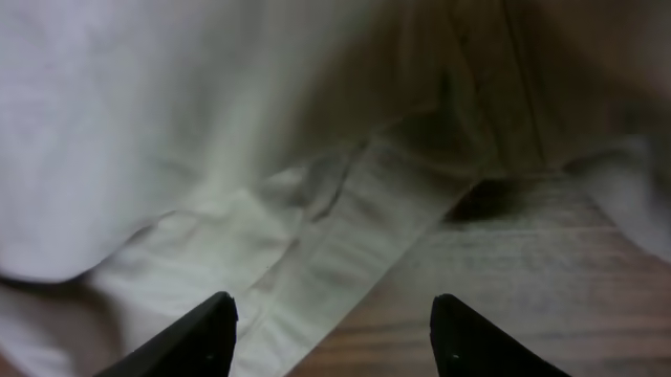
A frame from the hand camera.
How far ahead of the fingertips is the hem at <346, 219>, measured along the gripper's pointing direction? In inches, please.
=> 1.5 inches
